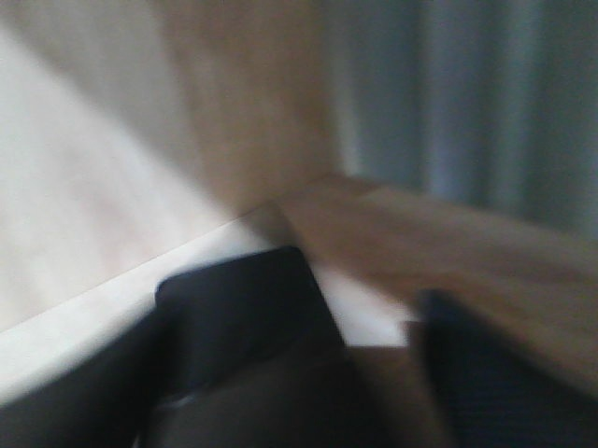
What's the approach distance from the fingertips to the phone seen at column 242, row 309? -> The phone seen at column 242, row 309 is 83 mm ahead.
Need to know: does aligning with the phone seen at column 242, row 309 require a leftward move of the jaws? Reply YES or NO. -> YES
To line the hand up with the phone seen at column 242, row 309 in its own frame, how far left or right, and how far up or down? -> The gripper should go 26 mm left and 50 mm down.
